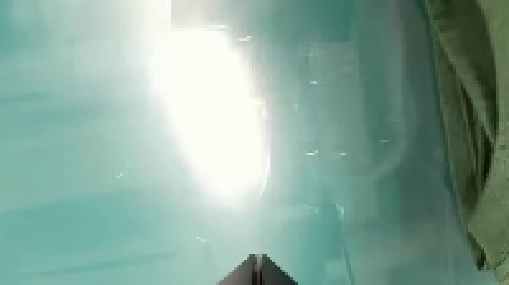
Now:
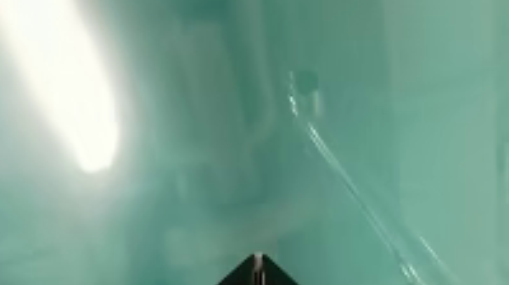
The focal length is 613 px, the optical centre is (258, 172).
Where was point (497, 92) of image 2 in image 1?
out of view
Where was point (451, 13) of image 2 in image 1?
out of view
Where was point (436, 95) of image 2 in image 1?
out of view
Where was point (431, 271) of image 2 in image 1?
out of view
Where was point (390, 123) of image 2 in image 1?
out of view
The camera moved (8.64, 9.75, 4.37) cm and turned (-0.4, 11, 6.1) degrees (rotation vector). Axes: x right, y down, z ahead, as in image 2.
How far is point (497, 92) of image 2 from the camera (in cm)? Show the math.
In image 1: out of view, so can't triangulate
Depth ≈ 33.1 cm
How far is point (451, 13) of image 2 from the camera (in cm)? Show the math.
In image 1: out of view, so can't triangulate
Depth ≈ 30.7 cm
